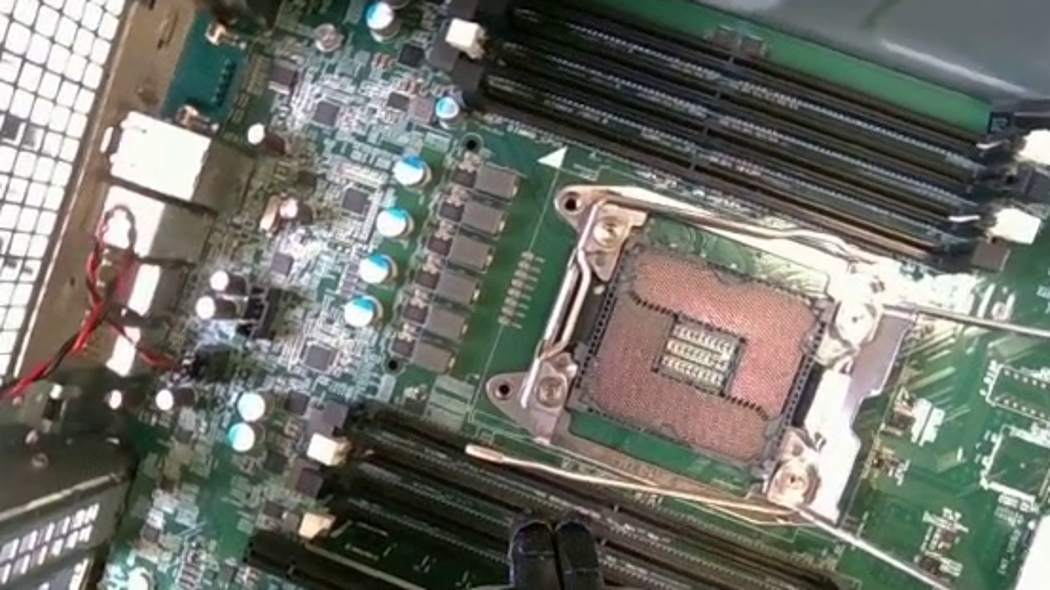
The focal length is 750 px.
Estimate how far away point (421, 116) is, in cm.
21.0
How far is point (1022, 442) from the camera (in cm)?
19.9
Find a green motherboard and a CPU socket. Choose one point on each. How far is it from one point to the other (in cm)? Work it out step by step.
Green motherboard: at (977, 429), depth ≈ 20.0 cm
CPU socket: at (732, 342), depth ≈ 20.4 cm
Gap across the image ≈ 6.9 cm
Depth gap = 20.4 - 20.0 = 0.4 cm
Total distance = √(gap across the image² + depth gap²) = √(6.9² + 0.4²) = 6.9 cm
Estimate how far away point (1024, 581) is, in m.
0.15
